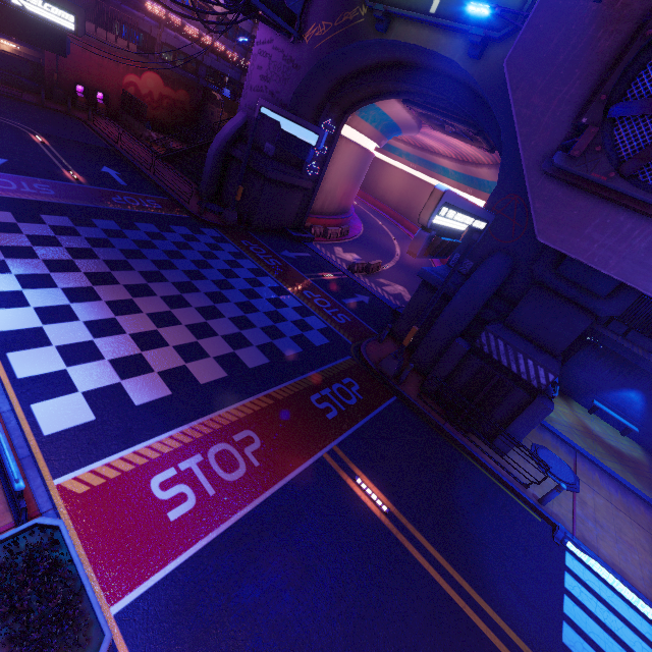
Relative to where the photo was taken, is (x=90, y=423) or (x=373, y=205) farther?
(x=373, y=205)

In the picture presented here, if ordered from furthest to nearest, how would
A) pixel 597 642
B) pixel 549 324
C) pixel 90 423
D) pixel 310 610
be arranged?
pixel 549 324 > pixel 597 642 > pixel 90 423 > pixel 310 610

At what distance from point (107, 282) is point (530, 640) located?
15.9m

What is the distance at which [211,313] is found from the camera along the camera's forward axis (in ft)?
41.9

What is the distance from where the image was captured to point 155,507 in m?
6.58

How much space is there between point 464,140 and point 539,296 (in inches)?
700

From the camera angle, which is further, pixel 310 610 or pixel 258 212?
pixel 258 212

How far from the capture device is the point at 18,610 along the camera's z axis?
162 inches

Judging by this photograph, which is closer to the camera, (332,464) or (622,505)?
(332,464)

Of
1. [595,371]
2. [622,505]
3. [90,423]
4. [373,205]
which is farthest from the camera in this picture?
[373,205]

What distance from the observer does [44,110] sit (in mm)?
25656

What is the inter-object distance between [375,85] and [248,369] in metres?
18.5

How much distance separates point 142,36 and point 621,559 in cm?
4934

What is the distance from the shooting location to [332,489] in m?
8.59

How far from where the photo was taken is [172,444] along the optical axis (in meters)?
7.80

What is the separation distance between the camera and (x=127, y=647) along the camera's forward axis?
4.93 meters

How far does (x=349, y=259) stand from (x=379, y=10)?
48.8ft

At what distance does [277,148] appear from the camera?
68.1 ft

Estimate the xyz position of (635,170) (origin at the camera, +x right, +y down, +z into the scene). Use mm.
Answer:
(6861, -3448, 7234)

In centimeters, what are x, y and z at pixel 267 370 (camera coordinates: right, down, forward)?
(-204, 155, 1138)

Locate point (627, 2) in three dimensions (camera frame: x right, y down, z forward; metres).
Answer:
(6.82, -7.33, 7.39)

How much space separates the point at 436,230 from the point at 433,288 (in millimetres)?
8187

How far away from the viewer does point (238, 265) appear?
17.3 metres
